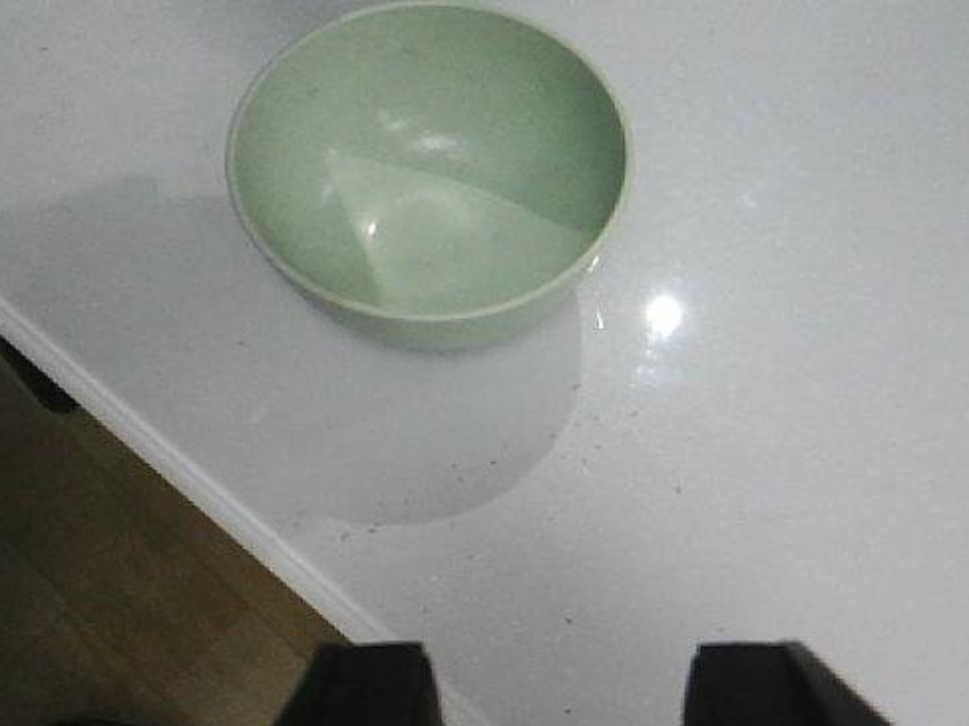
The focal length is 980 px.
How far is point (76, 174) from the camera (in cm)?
38.6
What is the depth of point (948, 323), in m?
0.381
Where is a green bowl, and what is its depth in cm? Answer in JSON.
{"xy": [428, 176], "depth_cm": 37.6}
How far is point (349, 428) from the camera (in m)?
0.348
